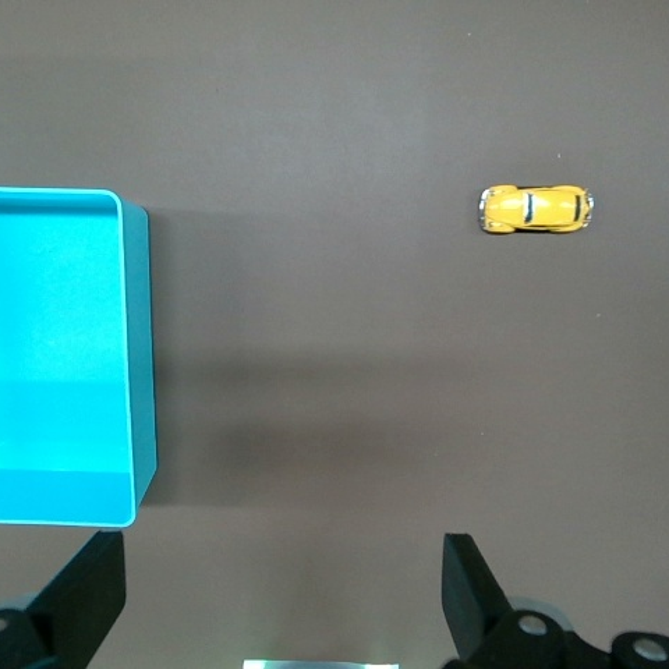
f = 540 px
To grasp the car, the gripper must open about 4.2 cm.
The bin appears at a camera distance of 52.3 cm.
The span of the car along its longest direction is 11.6 cm.
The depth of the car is 53.4 cm.
